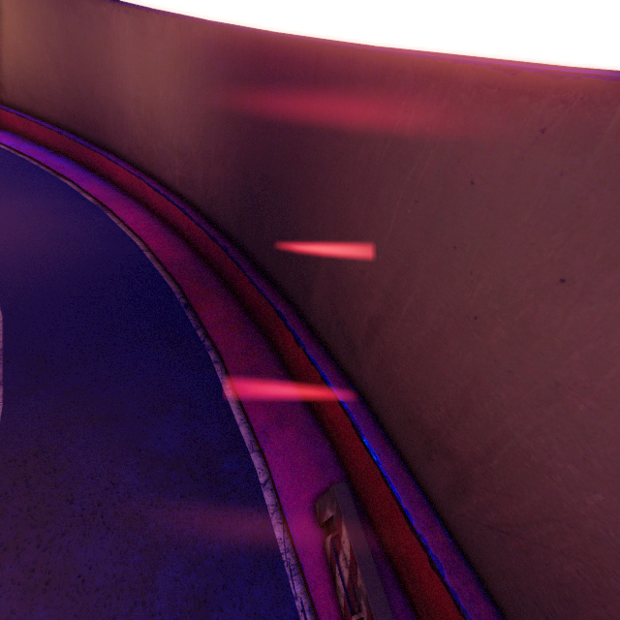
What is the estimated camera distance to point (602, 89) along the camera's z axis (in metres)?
3.18

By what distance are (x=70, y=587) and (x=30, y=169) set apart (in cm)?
1972

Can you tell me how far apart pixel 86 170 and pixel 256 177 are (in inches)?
542

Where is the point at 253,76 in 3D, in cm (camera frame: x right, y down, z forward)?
(-163, -675, 894)

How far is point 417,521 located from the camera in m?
5.38

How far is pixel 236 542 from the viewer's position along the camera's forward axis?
5.70 m

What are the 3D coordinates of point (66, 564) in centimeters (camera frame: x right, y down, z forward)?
(-389, 406, 495)

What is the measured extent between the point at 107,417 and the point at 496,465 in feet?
25.2

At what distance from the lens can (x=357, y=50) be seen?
5949 mm

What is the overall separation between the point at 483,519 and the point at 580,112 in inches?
218

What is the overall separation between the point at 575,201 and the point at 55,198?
742 inches

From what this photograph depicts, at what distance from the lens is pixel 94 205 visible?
14734mm

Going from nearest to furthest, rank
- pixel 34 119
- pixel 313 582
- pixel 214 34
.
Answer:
1. pixel 313 582
2. pixel 214 34
3. pixel 34 119

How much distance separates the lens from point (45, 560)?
4.93 metres

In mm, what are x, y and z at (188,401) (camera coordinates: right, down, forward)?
(-3038, 2288, 7746)

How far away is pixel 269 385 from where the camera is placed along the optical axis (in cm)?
859

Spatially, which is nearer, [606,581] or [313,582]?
[606,581]

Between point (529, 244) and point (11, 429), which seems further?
point (11, 429)

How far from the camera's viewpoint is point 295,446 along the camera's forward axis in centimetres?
734

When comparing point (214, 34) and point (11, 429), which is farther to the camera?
point (214, 34)

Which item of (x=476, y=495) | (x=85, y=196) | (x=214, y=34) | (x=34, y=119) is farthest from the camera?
(x=34, y=119)

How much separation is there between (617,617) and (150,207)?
18.5m

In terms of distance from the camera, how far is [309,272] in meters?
8.54
